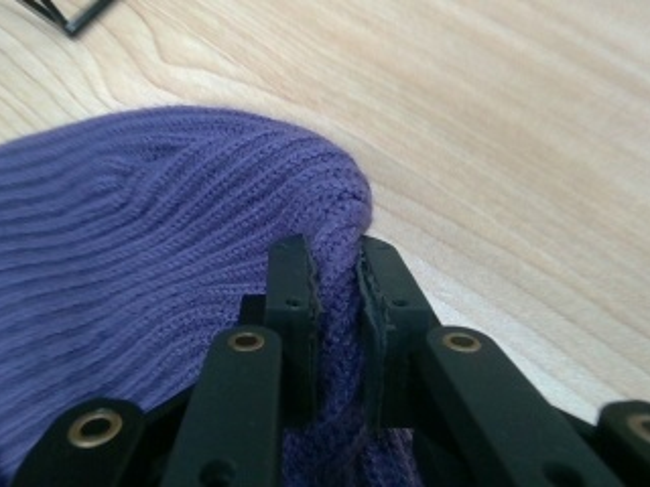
Q1. dist the spot at pixel (425, 147) to the spot at pixel (456, 429) in cm? Use a full sentence.
A1. Going straight from the spot at pixel (425, 147) to the spot at pixel (456, 429) covers 11.3 cm.

Q2. Work out how far the spot at pixel (425, 147) is from the camera's viewpoint. [cm] Use a full sentence.
A2. The spot at pixel (425, 147) appears at a camera distance of 15.5 cm.

Q3. Work out how far the spot at pixel (456, 429) is from the camera's viewpoint. [cm] Use a full sentence.
A3. The camera sees the spot at pixel (456, 429) at a depth of 5.9 cm.

Q4. Estimate the distance between the camera and the spot at pixel (187, 179). [cm] Use a full sentence.
A4. Along the camera's viewing axis, the spot at pixel (187, 179) is 13.8 cm out.

Q5. Quick one: depth of the spot at pixel (206, 207) in cm? Use a full sentence.
A5. The scene depth at the spot at pixel (206, 207) is 13.7 cm.

Q6. If you stretched a string from the spot at pixel (206, 207) straight to the spot at pixel (187, 179), how long would it be in cm? Use a full sentence.
A6. The vector from the spot at pixel (206, 207) to the spot at pixel (187, 179) has a length of 1.1 cm.

Q7. Given the spot at pixel (234, 29) and the spot at pixel (163, 333), return the one closer to the camera. Use a full sentence.
A7. Checking the spot at pixel (234, 29) against the spot at pixel (163, 333), the one with less depth is the spot at pixel (163, 333).

